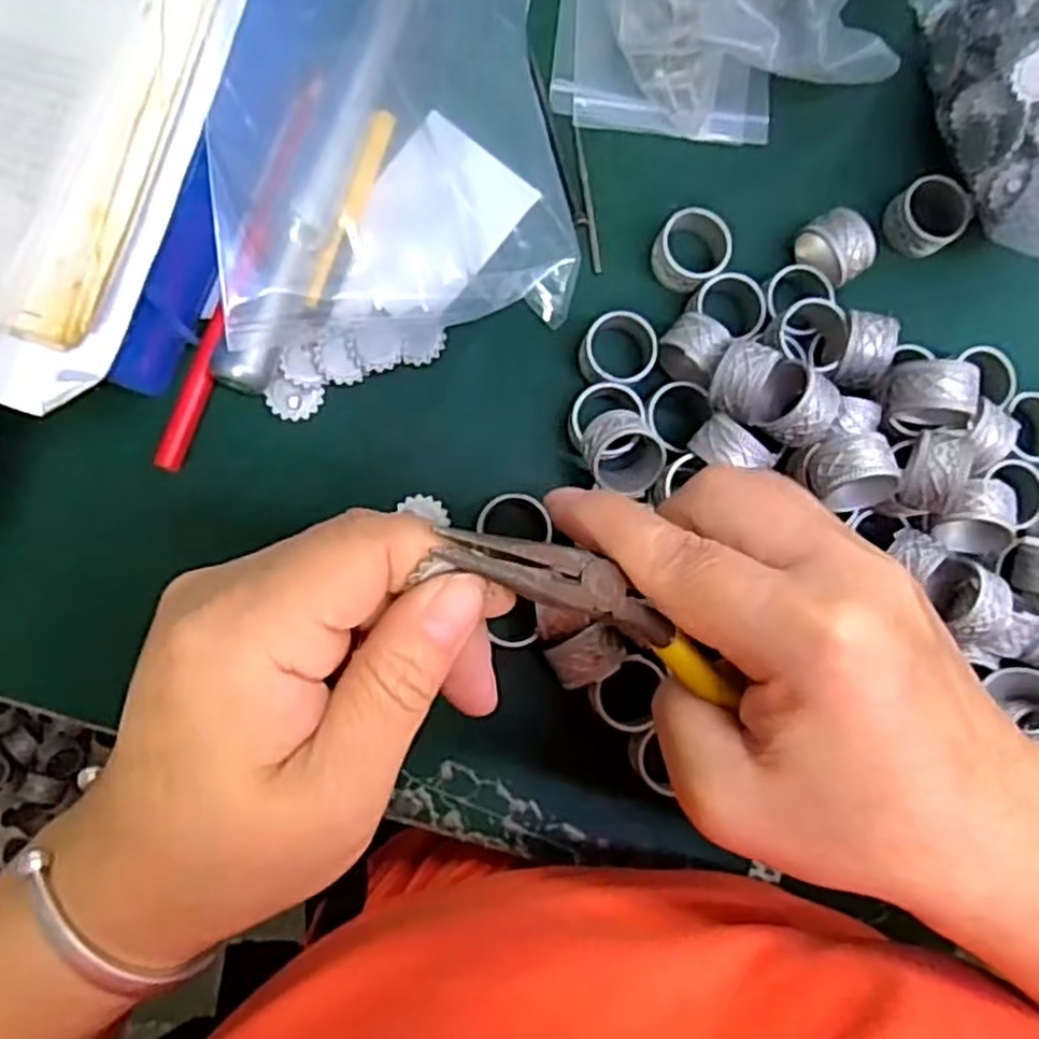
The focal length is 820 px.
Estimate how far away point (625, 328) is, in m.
0.303
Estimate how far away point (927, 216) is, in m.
0.323
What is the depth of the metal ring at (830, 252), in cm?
31.8
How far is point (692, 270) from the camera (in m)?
0.311
